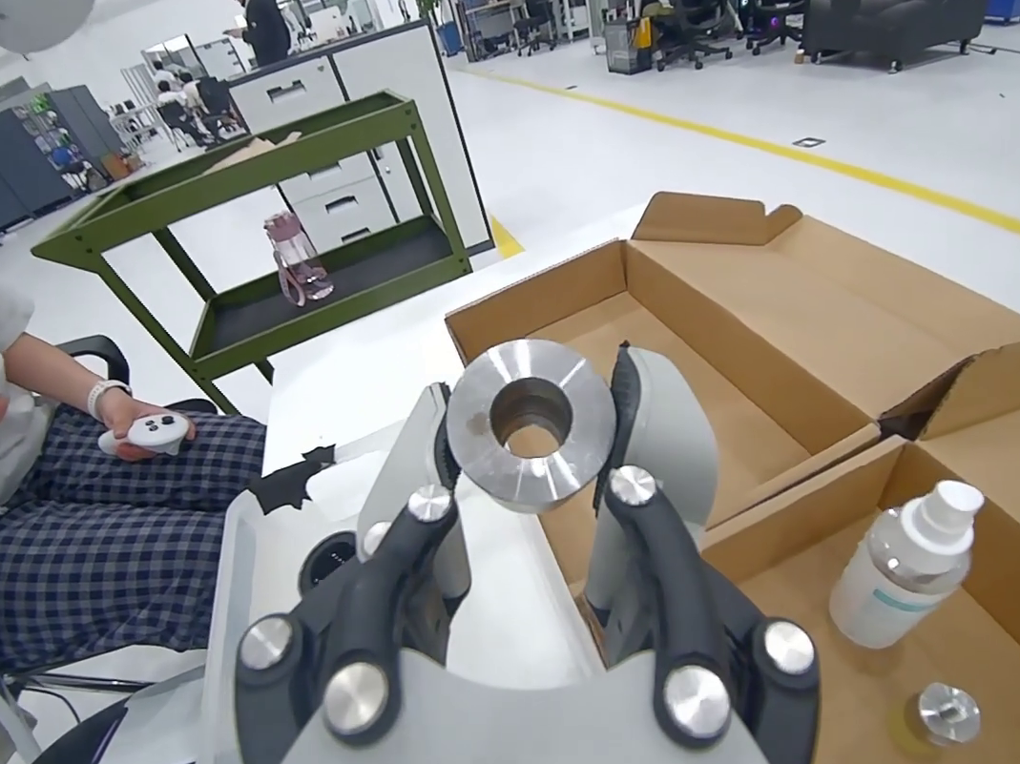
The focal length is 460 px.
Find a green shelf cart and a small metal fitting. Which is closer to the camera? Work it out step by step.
Green shelf cart: pixel (248, 177), depth ≈ 81.3 cm
Small metal fitting: pixel (949, 713), depth ≈ 17.9 cm
Depths: 17.9 < 81.3
Answer: small metal fitting
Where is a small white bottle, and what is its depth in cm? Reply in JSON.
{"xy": [906, 566], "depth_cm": 18.0}
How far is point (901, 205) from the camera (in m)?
1.597
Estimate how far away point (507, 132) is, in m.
3.469
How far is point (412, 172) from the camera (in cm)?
123.6
